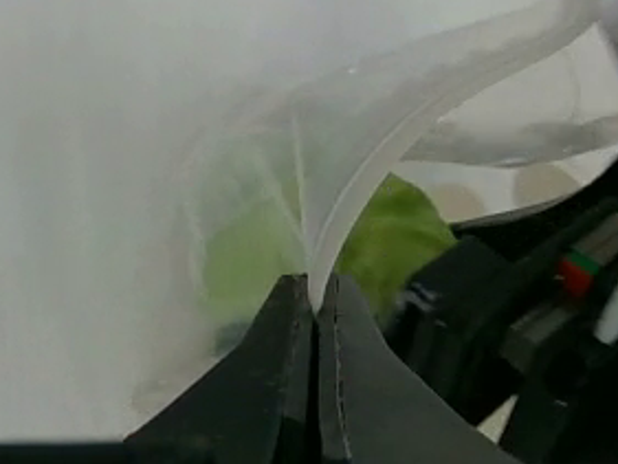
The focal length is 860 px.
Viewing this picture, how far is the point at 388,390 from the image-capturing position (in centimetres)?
9.6

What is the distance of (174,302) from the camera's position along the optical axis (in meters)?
0.340

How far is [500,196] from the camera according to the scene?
0.402 m

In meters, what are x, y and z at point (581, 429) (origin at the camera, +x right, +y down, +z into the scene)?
(0.056, 0.041, 0.179)

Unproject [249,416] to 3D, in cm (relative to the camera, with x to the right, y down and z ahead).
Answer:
(-0.6, 1.9, 8.8)

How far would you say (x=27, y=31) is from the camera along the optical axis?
1.076 feet

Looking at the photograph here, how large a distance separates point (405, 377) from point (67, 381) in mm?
247

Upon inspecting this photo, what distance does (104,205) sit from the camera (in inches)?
13.11

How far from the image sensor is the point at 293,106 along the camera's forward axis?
36.6 centimetres

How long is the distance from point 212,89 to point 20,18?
0.080m

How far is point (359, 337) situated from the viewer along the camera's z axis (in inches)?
4.54

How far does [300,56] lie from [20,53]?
0.117 meters

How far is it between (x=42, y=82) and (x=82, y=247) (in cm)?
6.5

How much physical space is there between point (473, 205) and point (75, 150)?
179 mm

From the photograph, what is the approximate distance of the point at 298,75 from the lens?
0.371 meters

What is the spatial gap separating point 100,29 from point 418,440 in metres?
0.291

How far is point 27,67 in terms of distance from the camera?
327 mm

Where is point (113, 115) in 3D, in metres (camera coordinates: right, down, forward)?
(-0.077, -0.046, 0.338)
